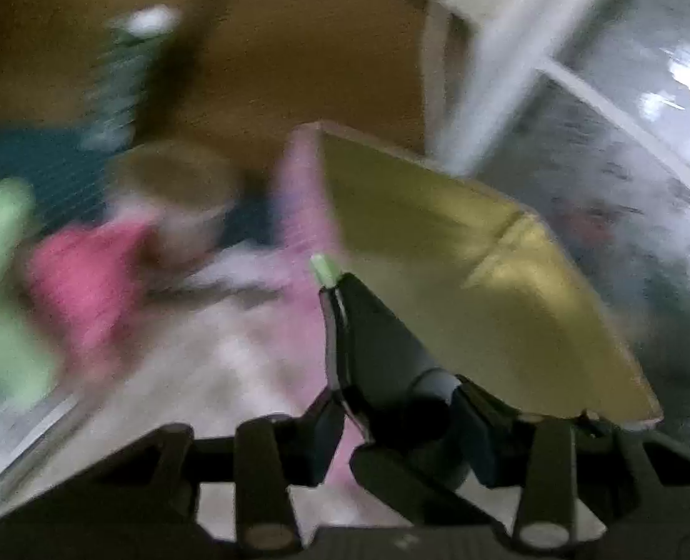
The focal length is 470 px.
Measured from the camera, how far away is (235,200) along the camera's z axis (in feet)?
1.371

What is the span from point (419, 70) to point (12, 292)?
500mm

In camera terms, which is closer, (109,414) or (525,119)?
(109,414)

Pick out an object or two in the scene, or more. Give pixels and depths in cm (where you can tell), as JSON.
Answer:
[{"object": "olive-yellow cushion", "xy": [469, 272]}, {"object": "brown cardboard box", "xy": [295, 45], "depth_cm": 44.6}]

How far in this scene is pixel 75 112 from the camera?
0.386 metres

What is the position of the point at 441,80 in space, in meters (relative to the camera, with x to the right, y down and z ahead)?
(0.121, -0.264, 0.563)

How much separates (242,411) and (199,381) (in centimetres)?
3.1

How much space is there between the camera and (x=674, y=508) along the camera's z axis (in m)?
0.054

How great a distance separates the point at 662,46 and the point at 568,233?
0.287 metres

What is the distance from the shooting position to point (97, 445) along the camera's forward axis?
7.83 inches

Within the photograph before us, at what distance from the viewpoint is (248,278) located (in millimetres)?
345

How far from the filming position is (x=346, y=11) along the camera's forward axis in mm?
439

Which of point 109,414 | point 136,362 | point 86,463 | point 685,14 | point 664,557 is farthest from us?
point 685,14

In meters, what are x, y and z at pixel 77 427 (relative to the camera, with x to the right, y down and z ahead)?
(-0.139, 0.073, 0.200)

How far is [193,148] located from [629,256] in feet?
1.731

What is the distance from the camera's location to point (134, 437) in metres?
0.213

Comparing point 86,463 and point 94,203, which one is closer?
point 86,463

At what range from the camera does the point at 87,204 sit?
32.5 cm
